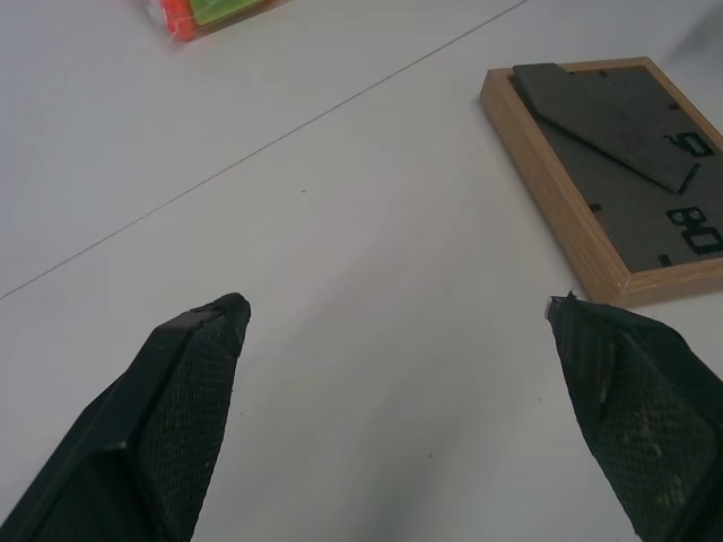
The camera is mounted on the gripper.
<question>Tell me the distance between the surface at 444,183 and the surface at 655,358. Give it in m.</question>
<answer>About 0.200 meters.</answer>
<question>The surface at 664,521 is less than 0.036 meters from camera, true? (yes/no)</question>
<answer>No</answer>
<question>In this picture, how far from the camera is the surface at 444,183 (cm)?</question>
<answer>25.6 centimeters from the camera.</answer>
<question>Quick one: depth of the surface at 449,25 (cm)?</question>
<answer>Approximately 34.3 centimeters.</answer>
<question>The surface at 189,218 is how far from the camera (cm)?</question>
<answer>23.4 centimeters.</answer>
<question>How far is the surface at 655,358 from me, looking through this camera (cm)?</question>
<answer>Close to 6.7 centimeters.</answer>
